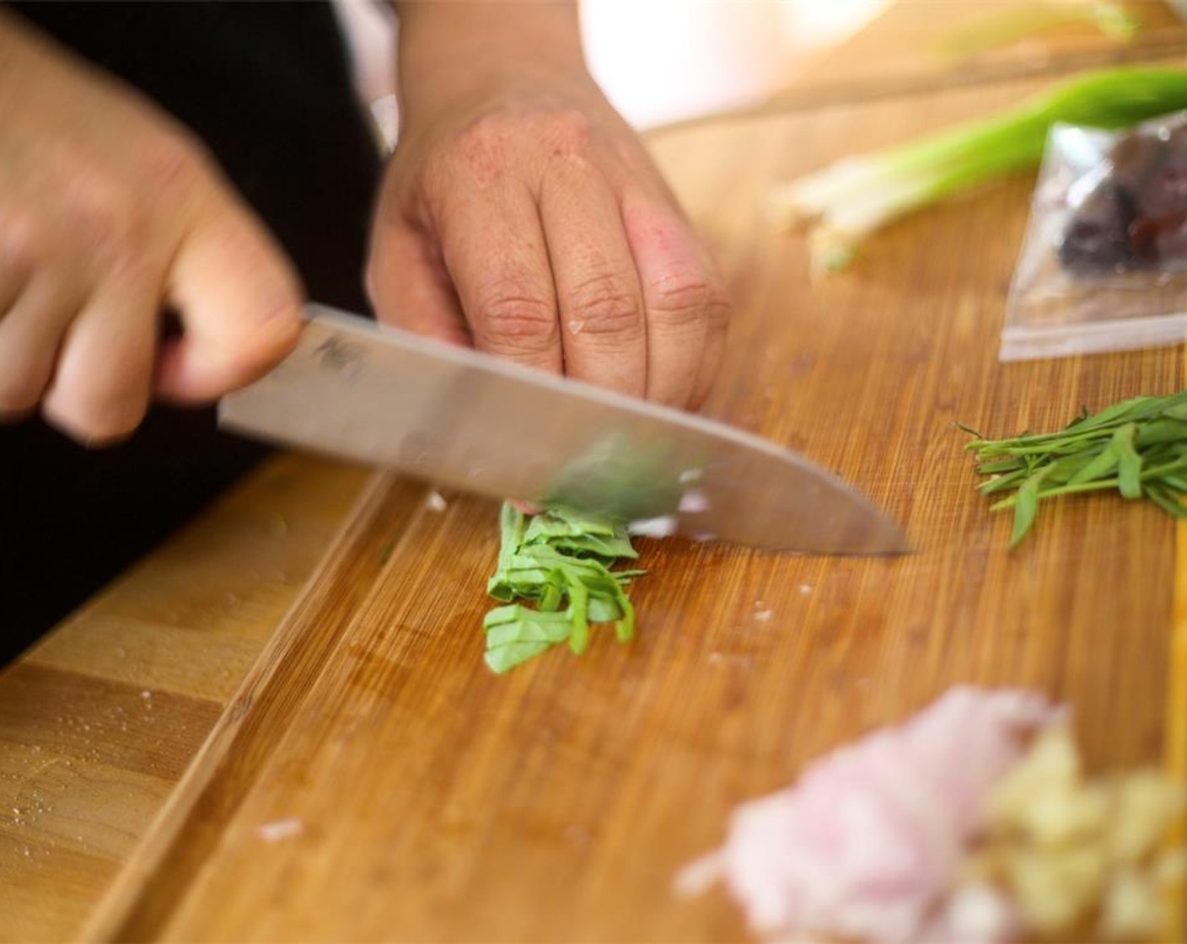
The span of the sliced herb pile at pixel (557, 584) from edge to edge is 4.6 centimeters.
